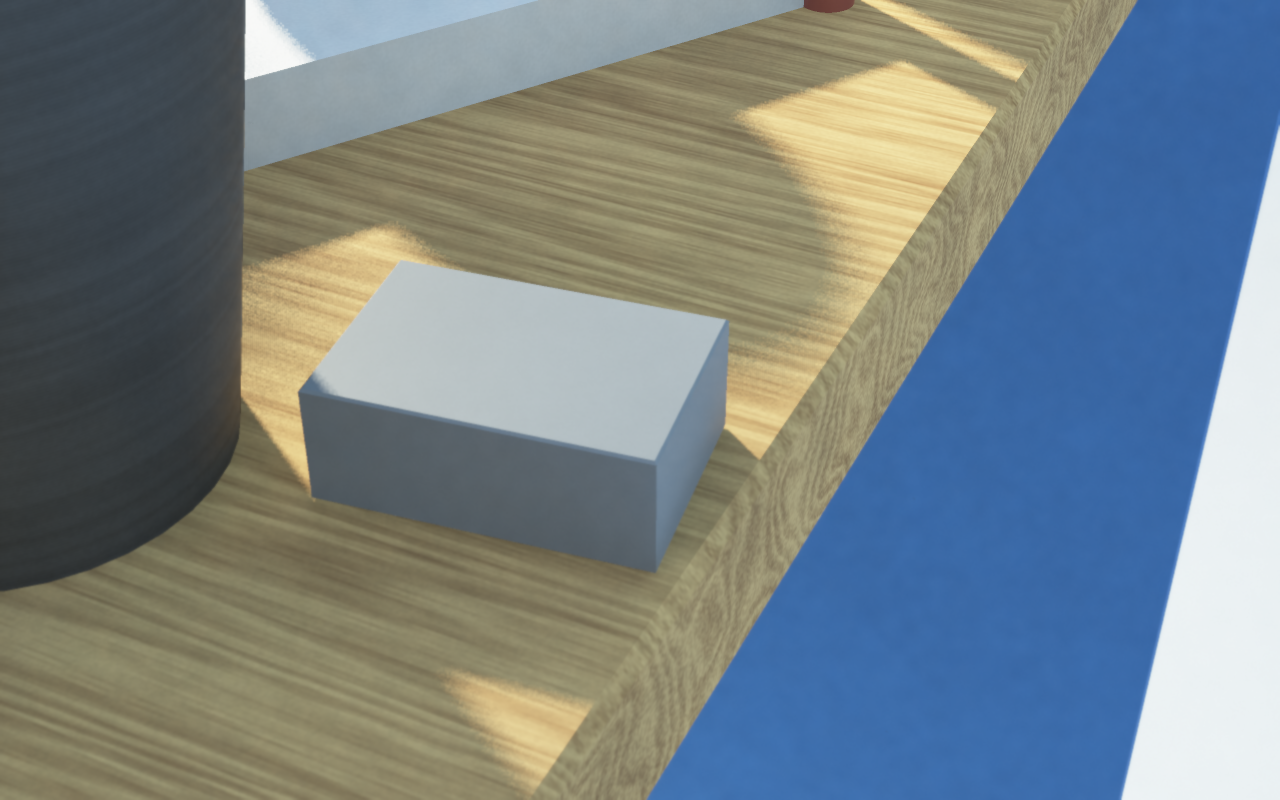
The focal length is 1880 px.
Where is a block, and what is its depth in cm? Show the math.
Location: (519, 412)
Edge pixels: (319, 364), (712, 451)
Size in pixels = sqrt((712 - 319)**2 + (451 - 364)**2) = 403 px
Physical size ~ 5.5 cm
Distance = focal length * physical size / size in pixels = 1880 * 5.5 / 403 = 25.7 cm
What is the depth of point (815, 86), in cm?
35.7
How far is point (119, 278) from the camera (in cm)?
22.3
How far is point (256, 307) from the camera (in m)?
0.30
